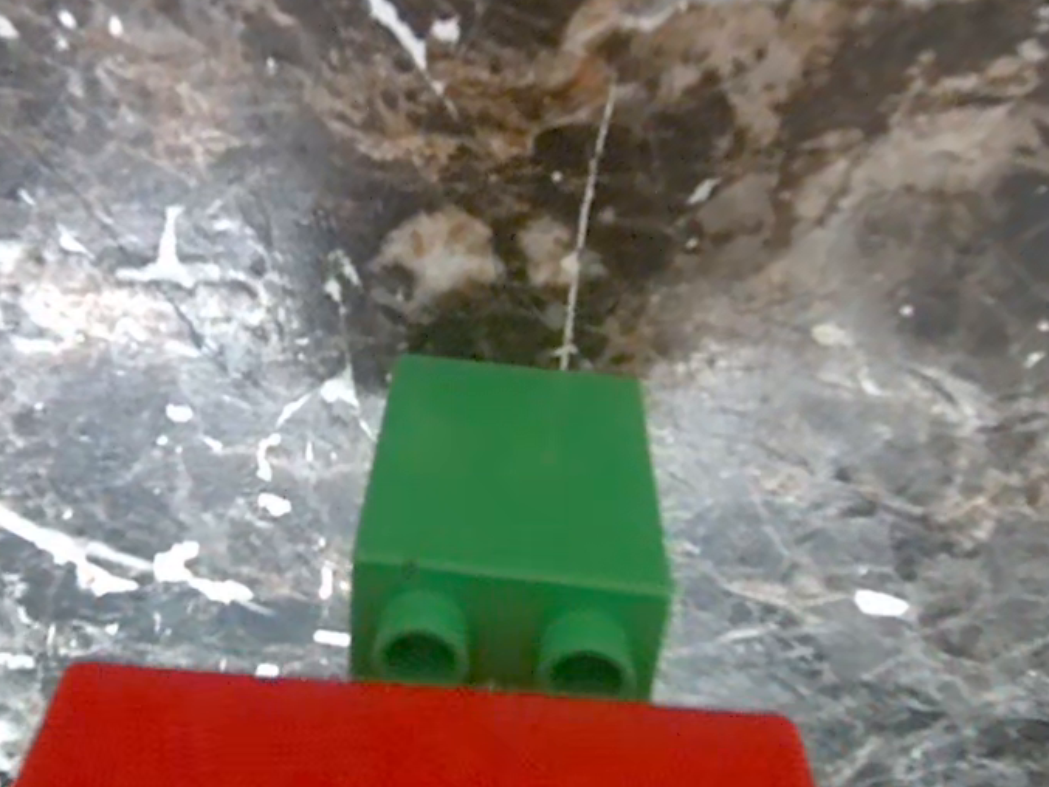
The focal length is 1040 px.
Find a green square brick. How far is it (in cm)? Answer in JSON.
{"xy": [507, 589], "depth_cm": 10.3}
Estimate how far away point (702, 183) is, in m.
0.123
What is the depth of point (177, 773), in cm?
8.2
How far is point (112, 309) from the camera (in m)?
0.139
